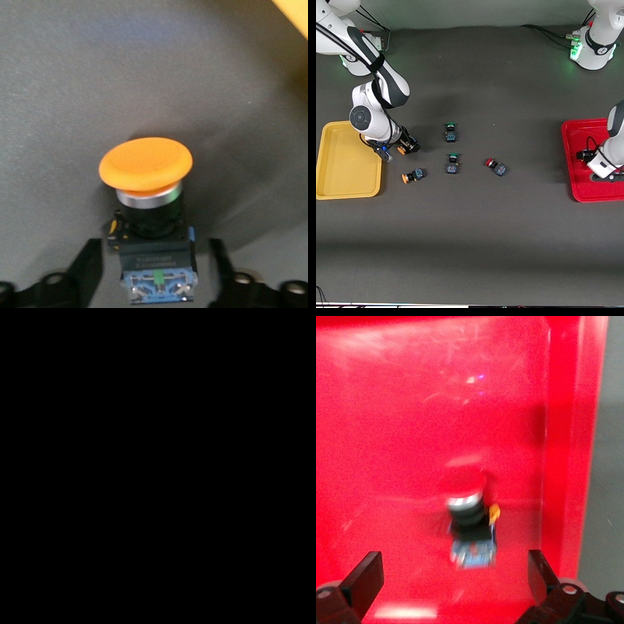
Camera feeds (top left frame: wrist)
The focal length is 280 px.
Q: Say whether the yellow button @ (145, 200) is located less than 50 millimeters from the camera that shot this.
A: no
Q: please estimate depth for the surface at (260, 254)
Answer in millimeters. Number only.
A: 159
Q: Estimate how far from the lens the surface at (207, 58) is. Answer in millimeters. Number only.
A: 119
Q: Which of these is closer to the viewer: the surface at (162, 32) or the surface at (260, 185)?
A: surface at (162, 32)
